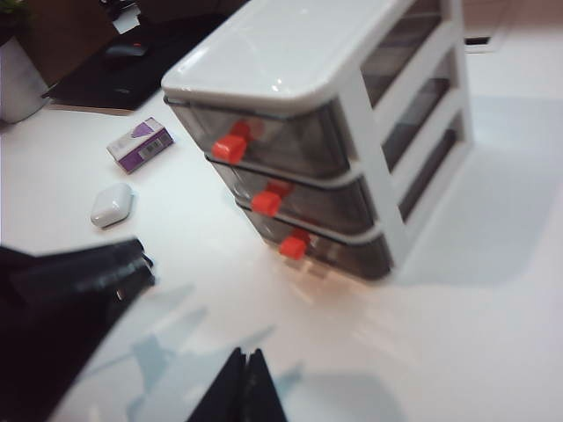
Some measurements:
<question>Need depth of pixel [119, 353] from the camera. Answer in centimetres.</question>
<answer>~32.8 cm</answer>
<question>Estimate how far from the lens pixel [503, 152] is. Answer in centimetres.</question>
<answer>~32.1 cm</answer>
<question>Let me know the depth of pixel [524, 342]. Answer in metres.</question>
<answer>~0.224 m</answer>
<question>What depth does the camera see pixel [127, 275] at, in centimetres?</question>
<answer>~20.6 cm</answer>
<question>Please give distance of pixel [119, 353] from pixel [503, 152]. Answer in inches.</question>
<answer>~13.8 in</answer>
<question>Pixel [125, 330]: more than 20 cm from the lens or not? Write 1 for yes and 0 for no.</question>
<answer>1</answer>
